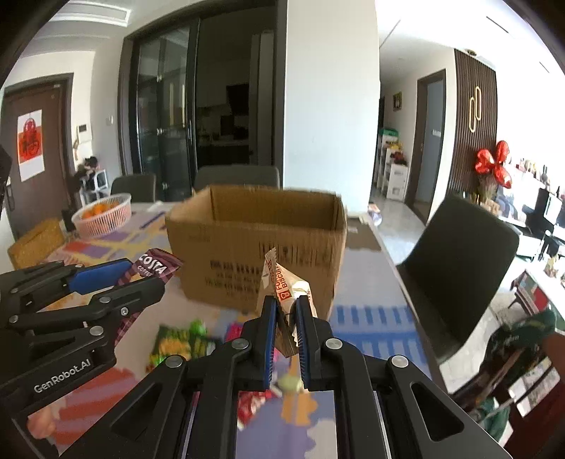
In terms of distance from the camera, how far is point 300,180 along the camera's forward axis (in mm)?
1402

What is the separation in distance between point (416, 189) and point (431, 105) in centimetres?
143.6

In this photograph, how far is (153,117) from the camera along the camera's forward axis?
1405mm

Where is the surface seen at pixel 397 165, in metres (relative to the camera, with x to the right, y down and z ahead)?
(1.768, -1.234, 2.976)

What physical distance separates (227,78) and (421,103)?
3.12 metres

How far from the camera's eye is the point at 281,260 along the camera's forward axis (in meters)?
0.25

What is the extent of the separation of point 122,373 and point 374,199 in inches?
139.02

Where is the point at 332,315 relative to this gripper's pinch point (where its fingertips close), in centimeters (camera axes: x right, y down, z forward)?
(7.0, 7.3, 18.6)

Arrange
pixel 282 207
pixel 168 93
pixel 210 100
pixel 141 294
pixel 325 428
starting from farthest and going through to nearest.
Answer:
1. pixel 210 100
2. pixel 168 93
3. pixel 282 207
4. pixel 325 428
5. pixel 141 294

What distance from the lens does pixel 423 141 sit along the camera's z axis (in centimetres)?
261.4

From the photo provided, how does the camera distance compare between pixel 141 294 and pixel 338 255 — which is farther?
pixel 338 255

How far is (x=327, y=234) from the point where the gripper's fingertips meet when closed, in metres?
0.11

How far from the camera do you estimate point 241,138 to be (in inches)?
129.67

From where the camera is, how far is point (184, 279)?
0.992 feet

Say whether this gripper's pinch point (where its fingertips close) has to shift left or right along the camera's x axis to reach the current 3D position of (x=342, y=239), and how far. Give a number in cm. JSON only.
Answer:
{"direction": "right", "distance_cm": 5.8}

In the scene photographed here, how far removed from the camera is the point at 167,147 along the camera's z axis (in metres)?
1.53

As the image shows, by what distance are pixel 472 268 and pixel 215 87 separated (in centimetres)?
399.7

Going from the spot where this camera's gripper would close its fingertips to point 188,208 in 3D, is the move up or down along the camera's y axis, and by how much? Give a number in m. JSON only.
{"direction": "up", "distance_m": 0.090}

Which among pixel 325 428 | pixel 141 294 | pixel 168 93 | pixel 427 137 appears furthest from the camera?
pixel 427 137

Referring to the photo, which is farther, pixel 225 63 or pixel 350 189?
pixel 225 63

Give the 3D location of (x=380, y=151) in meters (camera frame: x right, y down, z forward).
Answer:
(1.716, -1.657, 3.412)

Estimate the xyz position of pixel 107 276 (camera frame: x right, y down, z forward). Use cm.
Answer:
(-13.3, 2.5, 12.1)

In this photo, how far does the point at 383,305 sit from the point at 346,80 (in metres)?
1.33

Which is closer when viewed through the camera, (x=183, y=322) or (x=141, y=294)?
(x=141, y=294)

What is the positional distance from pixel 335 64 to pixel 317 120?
417mm

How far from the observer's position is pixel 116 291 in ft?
0.29

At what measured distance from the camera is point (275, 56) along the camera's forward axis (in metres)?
1.03
